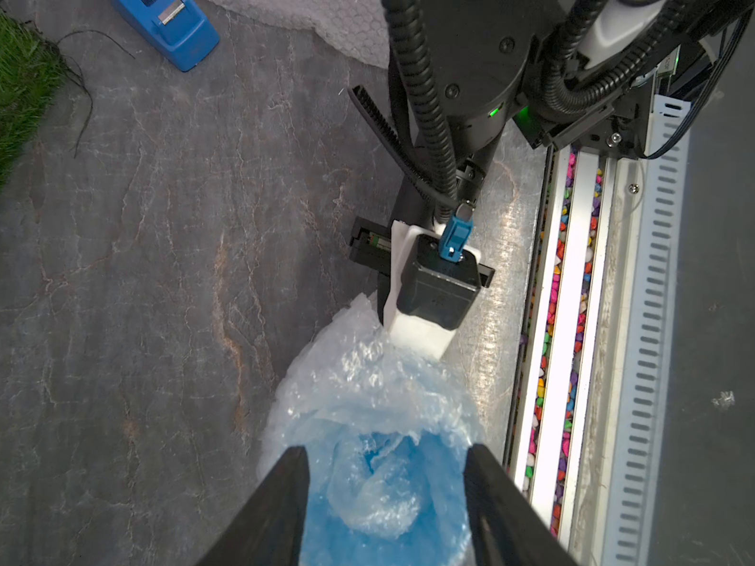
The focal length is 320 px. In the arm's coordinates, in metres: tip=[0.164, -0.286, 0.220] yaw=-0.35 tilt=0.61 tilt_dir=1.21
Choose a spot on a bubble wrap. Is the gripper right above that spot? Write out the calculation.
Bubble wrap: at (349, 22)
Where the gripper would land: (378, 372)
Offset right in the image: about -0.030 m
Offset up in the image: about 0.331 m
Image right, in the arm's axes = (cos(yaw), sin(yaw)) = (cos(-0.35), sin(-0.35)) = (0.939, -0.343)
Image up, in the arm's axes = (-sin(yaw), cos(yaw)) = (0.343, 0.939)
Move = offset right * image right + offset up * image up = -0.030 * (0.939, -0.343) + 0.331 * (0.343, 0.939) = (0.085, 0.321) m
Target = tip + move = (0.164, -0.286) + (0.085, 0.321) = (0.249, 0.035) m
Length of the move = sqrt(0.085^2 + 0.321^2) = 0.332 m
Lined up (within 0.02 m)? 0.332 >= 0.02, so no
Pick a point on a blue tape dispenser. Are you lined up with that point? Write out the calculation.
Blue tape dispenser: at (171, 22)
Where the gripper would land: (378, 372)
Offset right in the image: about -0.187 m
Offset up in the image: about 0.294 m
Image right, in the arm's axes = (cos(yaw), sin(yaw)) = (cos(-0.35), sin(-0.35)) = (0.939, -0.343)
Image up, in the arm's axes = (-sin(yaw), cos(yaw)) = (0.343, 0.939)
Move = offset right * image right + offset up * image up = -0.187 * (0.939, -0.343) + 0.294 * (0.343, 0.939) = (-0.075, 0.340) m
Target = tip + move = (0.164, -0.286) + (-0.075, 0.340) = (0.089, 0.054) m
Length of the move = sqrt((-0.075)^2 + 0.340^2) = 0.348 m
Lined up (within 0.02 m)? 0.348 >= 0.02, so no
